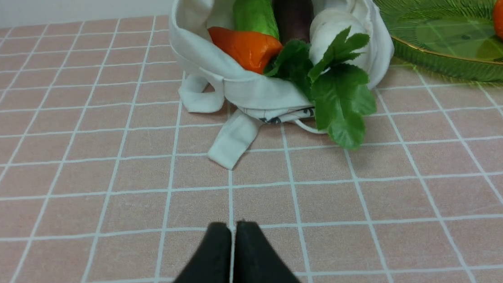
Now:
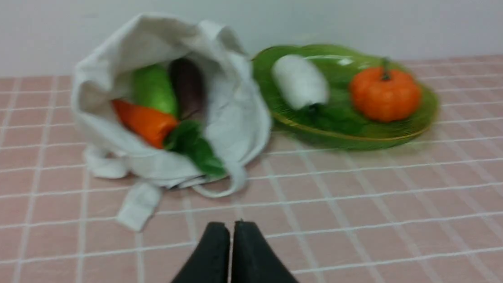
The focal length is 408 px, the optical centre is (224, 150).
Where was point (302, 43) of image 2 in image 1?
out of view
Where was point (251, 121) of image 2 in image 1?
[368, 48]
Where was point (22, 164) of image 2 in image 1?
[117, 100]
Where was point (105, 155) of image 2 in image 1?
[201, 90]
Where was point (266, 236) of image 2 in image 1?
[385, 181]
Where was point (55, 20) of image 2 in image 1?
out of view
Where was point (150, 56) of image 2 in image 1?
out of view
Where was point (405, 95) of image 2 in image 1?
out of view
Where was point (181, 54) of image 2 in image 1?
out of view
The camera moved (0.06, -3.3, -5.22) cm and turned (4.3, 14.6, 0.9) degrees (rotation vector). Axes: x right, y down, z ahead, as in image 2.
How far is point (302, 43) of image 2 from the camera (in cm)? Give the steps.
Match in image 1: out of view, so can't triangulate
Depth by eye ≈ 62.7 cm
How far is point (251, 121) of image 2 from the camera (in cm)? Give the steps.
Match in image 1: (368, 48)
Lens distortion: small
Corrected for the turn = (368, 48) rotated by (-4.3, -14.6, -0.9) degrees = (256, 83)
Shift in y = 83 − 121 = -38 px
Pixels from centre = 83 − 150 = -67 px
Depth = (focal length × move down − pixels from centre × move ahead) / shift = (408 × (-3.3) − (-67) × (-5.22)) / (-38) = (-1346.4 − 349.74) / (-38) = -1696.14 / (-38) = 44.6 cm
